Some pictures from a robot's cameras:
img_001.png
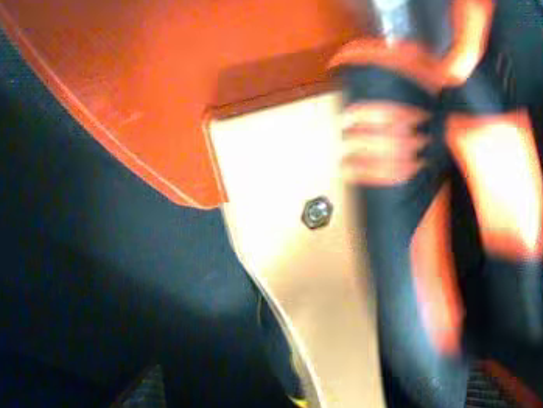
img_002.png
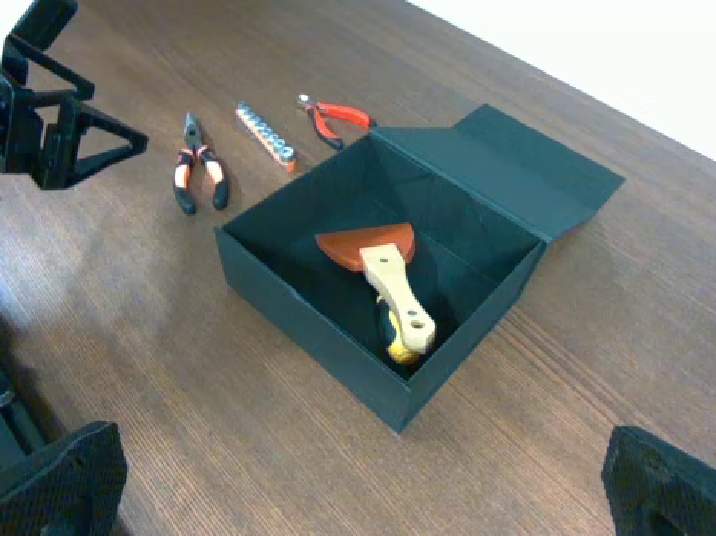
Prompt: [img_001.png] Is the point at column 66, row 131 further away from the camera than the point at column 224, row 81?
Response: yep

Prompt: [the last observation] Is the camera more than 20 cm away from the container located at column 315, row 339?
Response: yep

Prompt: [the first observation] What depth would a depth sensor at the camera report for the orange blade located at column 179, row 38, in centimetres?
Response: 9.7 cm

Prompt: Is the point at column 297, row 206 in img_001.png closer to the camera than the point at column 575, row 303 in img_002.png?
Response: yep

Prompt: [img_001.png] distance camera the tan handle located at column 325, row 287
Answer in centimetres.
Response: 11.6 cm

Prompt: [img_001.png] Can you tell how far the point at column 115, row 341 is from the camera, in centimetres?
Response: 16.2 cm

